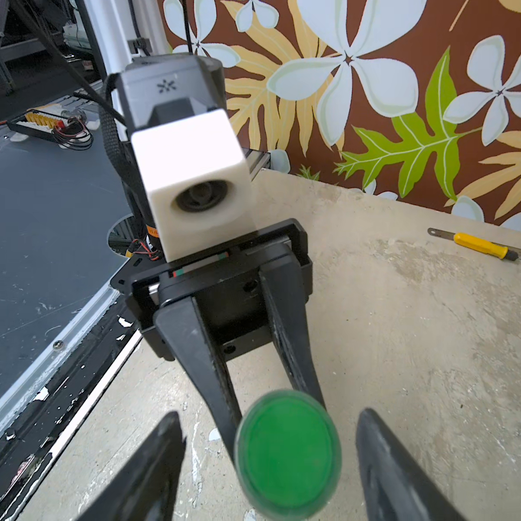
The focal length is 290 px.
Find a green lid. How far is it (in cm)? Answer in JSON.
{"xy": [288, 451], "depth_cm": 9.1}
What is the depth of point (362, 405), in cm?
31.0
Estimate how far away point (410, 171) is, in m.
0.558
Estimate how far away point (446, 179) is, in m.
0.546
